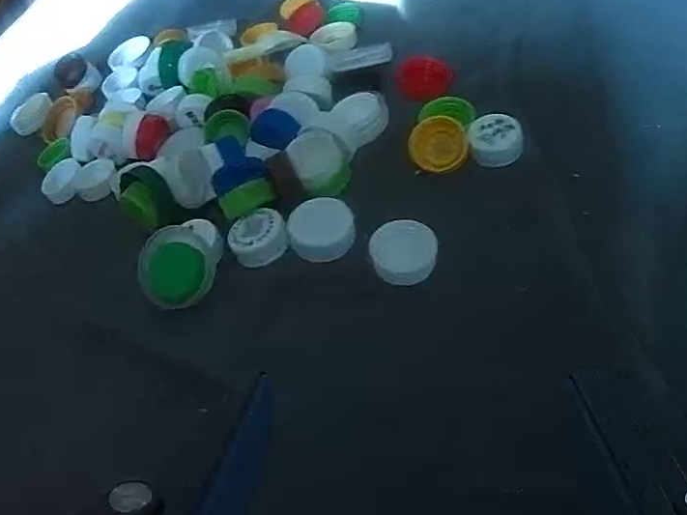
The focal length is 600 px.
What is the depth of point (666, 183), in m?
0.284
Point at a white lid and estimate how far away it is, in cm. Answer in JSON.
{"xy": [403, 250], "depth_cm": 26.8}
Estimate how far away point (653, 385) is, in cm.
21.8
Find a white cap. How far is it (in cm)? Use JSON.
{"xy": [258, 237], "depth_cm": 27.9}
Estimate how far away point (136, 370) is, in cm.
25.8
